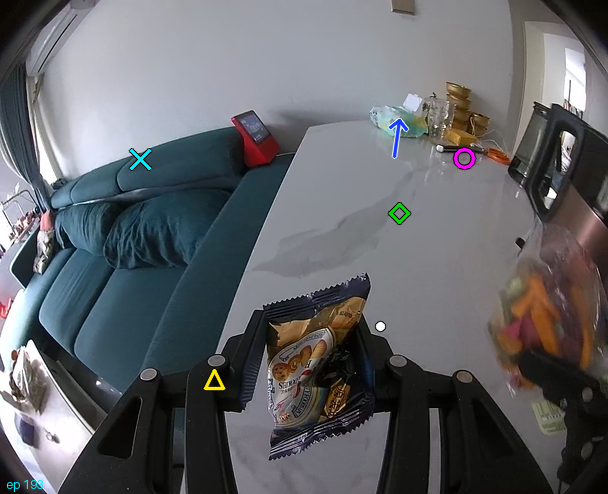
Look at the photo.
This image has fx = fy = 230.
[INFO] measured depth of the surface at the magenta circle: 47.9 centimetres
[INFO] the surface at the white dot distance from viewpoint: 21.5 centimetres
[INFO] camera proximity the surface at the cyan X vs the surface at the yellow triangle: The surface at the yellow triangle
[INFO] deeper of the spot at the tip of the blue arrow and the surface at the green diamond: The spot at the tip of the blue arrow
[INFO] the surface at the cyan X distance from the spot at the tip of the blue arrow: 109.8 centimetres
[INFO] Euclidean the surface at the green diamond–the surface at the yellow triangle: 33.3 centimetres
